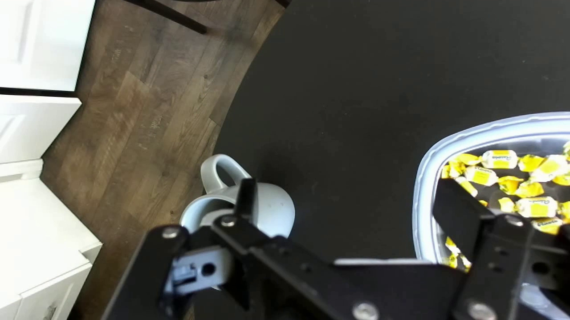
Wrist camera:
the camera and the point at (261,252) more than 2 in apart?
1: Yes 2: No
1: Yes
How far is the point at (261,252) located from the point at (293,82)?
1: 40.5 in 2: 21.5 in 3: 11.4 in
3: 11.4 in
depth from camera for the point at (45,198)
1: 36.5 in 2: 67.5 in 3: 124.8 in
2: 67.5 in
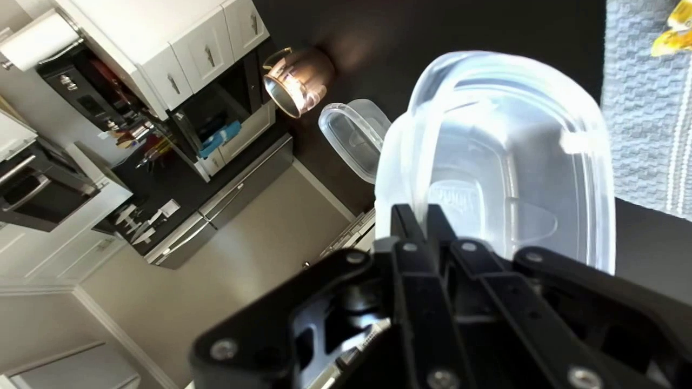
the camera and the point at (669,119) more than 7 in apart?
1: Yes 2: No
1: Yes
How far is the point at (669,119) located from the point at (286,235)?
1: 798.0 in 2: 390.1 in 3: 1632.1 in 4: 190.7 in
4: 190.7 in
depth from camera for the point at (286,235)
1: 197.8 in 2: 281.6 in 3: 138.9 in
1: 197.8 in
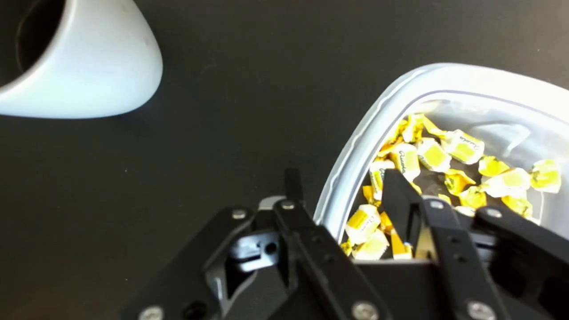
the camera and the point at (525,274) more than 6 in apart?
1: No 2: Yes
1: No
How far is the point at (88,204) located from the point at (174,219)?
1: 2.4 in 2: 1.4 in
1: 2.4 in
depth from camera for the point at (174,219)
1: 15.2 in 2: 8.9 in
2: 8.9 in
